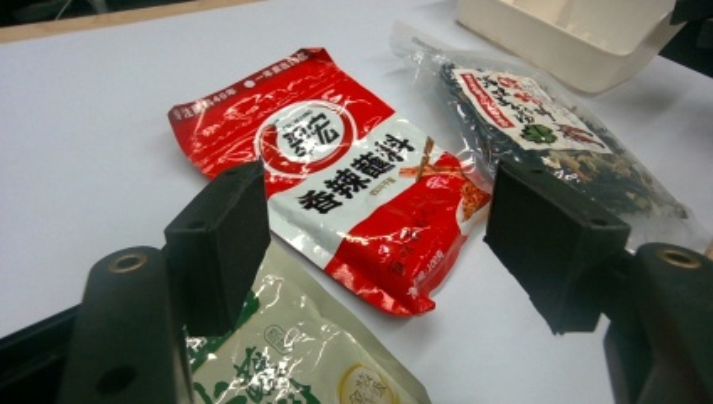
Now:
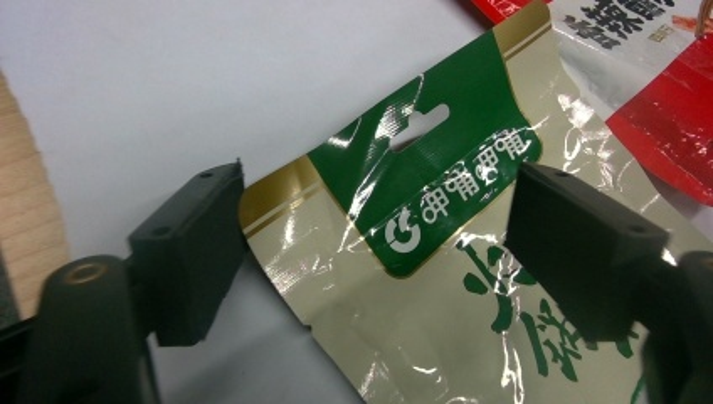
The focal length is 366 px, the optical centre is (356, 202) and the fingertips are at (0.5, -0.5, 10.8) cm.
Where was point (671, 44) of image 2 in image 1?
[384, 194]
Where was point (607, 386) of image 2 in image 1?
out of view
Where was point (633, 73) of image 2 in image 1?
[341, 226]
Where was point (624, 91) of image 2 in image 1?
[334, 241]
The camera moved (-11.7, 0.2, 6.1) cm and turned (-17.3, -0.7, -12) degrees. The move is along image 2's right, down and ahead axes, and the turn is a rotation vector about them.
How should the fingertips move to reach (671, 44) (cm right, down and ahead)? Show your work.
In image 1: (384, 194)
Lens distortion: small
With the camera's turn undone = (384, 194) rotated by (17.3, 0.7, 12) degrees = (403, 87)
Parallax in x = 403 − 671 = -268 px
Pixels from centre = 403 − 356 = 47 px
Depth = (focal length × move right − pixels from centre × move ahead) / parallax = (366 × (-11.7) − 47 × 6.1) / (-268) = (-4282.2 − 286.7) / (-268) = -4568.9 / (-268) = 17.0 cm
Right of the camera ≈ 14.8 cm
Down from the camera ≈ -7.4 cm
Offset = (right, down, depth) − fingertips = (14.8, -7.4, 17.0) − (0.5, -0.5, 10.8) = (14.3, -6.9, 6.2) cm
Between the fingers? no
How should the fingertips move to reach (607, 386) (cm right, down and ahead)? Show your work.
In image 1: out of view, so can't triangulate
Estimated depth ≈ 11.4 cm
Right of the camera = (x − centre x) × depth / focal length = (607 − 356) × 11.4 / 366 = 7.8 cm
Down from the camera = (y − centre y) × depth / focal length = (386 − 202) × 11.4 / 366 = 5.7 cm
Offset = (right, down, depth) − fingertips = (7.8, 5.7, 11.4) − (0.5, -0.5, 10.8) = (7.3, 6.2, 0.6) cm
Between the fingers? no
